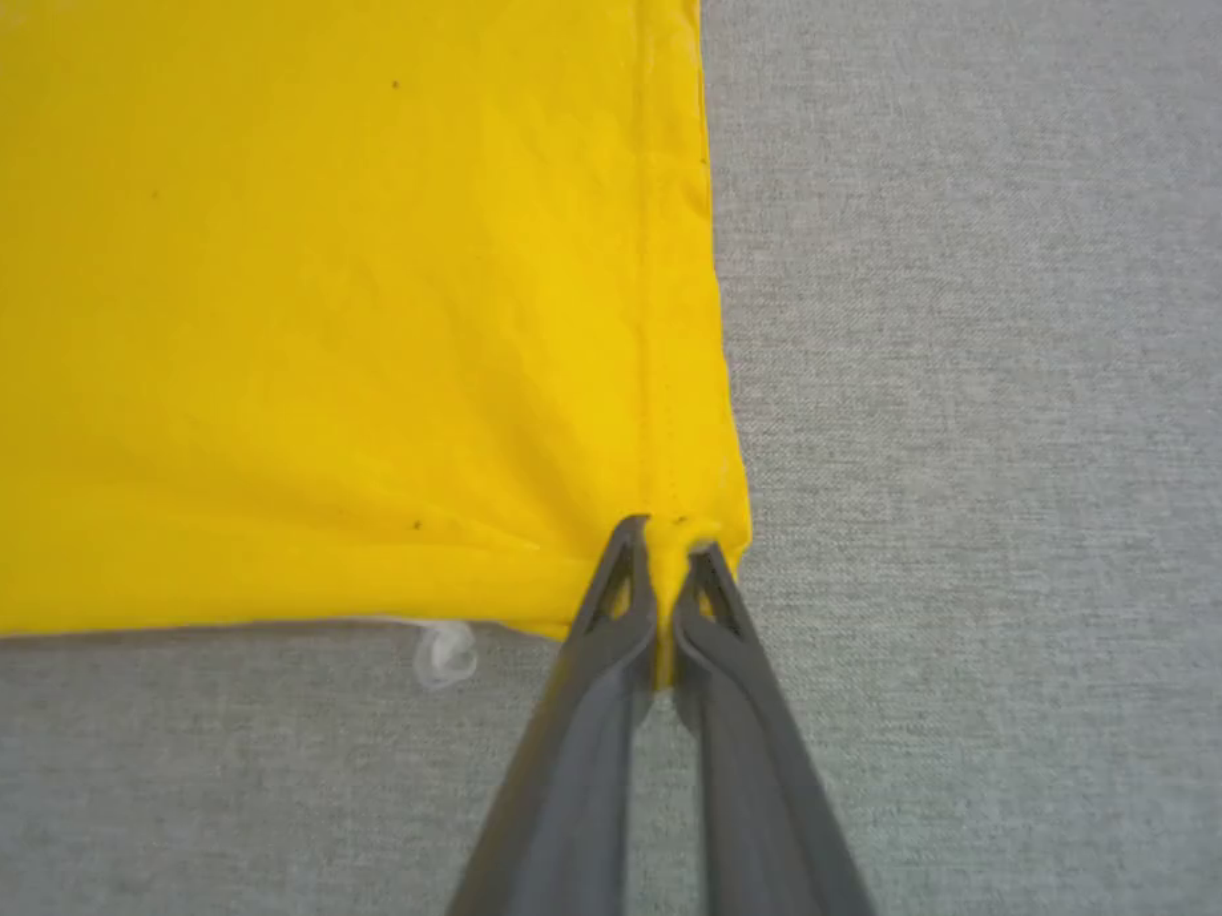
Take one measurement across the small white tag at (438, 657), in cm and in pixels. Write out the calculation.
Actual span ≈ 1.3 cm
Edges: (438, 622), (438, 689)
Span in pixels = 689 - 622 = 67 px
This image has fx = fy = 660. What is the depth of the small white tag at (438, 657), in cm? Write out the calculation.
Depth = focal length × actual span / span in pixels = 660 × 1.3 / 67 = 12.8 cm
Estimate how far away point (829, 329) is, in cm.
14.7
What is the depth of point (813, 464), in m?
0.136
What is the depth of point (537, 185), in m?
0.156
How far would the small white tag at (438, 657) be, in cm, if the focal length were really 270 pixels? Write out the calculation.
Depth = focal length × actual span / span in pixels = 270 × 1.3 / 67 = 5.2 cm
